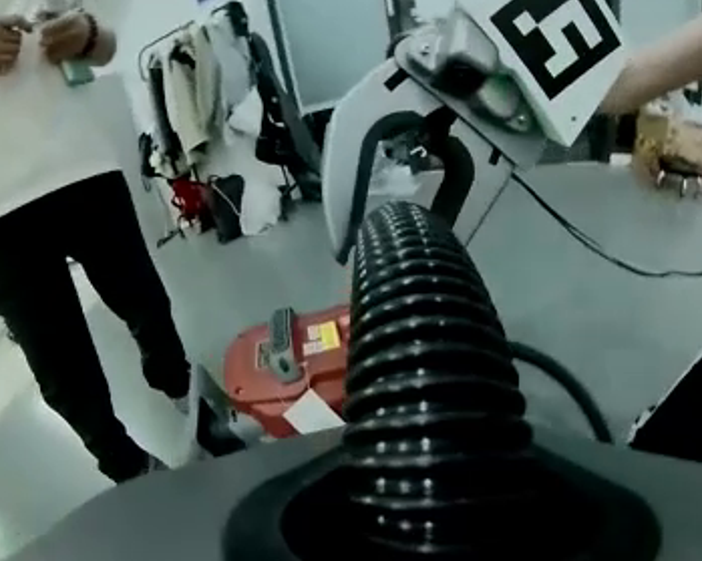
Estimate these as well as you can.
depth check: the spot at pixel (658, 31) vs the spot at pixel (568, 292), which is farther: The spot at pixel (658, 31) sits farther back.
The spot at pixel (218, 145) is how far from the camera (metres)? 2.10 meters.
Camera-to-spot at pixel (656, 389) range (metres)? I'd estimate 0.59 meters.
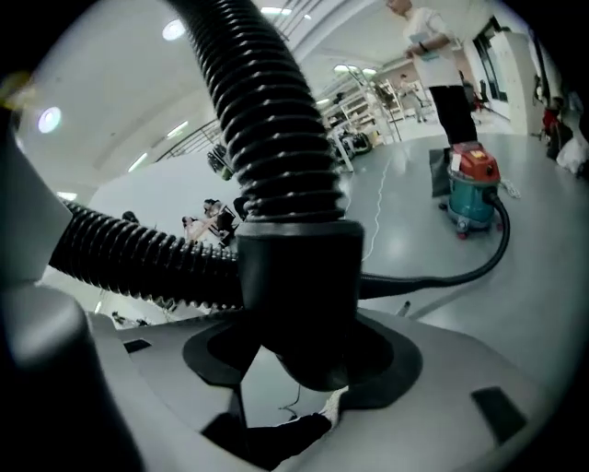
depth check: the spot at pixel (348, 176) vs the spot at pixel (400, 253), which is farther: The spot at pixel (348, 176) sits farther back.
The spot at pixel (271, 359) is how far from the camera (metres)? 0.72 meters.
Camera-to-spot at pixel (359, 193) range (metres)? I'd estimate 1.49 meters.
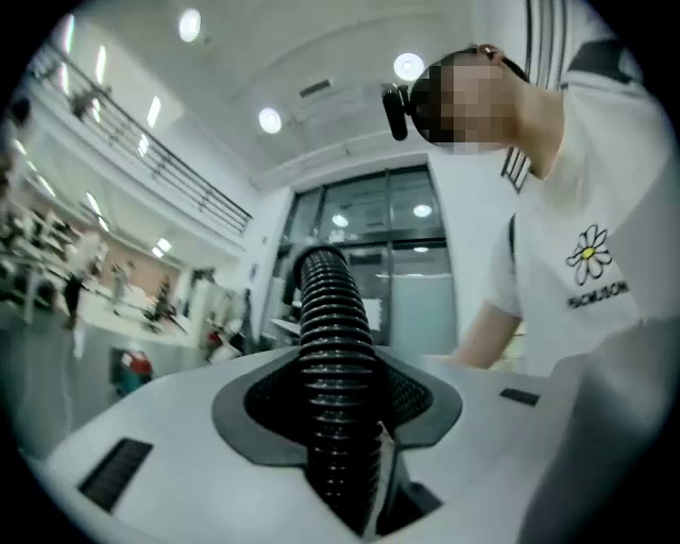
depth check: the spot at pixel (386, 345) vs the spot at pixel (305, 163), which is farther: The spot at pixel (305, 163) sits farther back.
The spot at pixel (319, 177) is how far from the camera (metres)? 3.79 meters.
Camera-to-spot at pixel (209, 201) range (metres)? I'd estimate 3.14 meters.
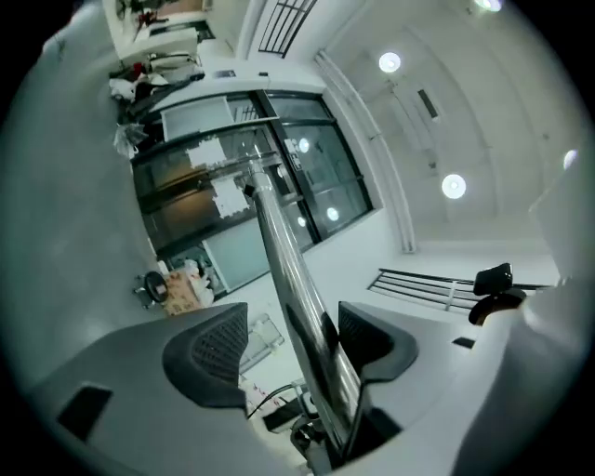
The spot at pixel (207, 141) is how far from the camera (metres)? 1.84 meters.
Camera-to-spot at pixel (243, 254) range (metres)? I'd estimate 2.14 meters.
